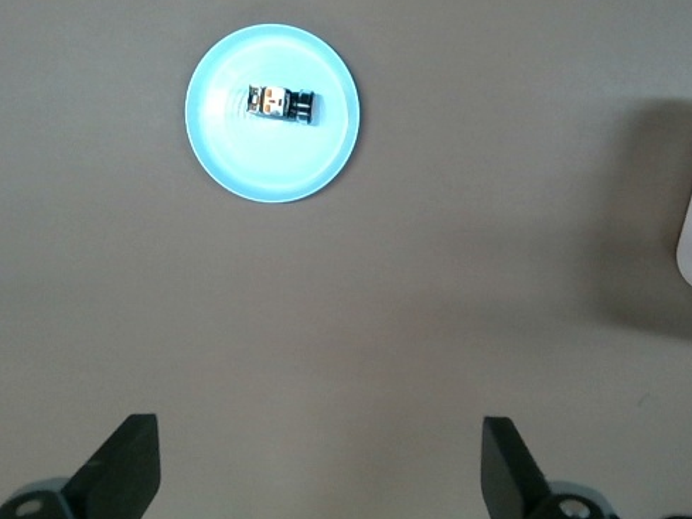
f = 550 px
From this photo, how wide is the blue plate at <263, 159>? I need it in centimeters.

around 18.4 centimeters

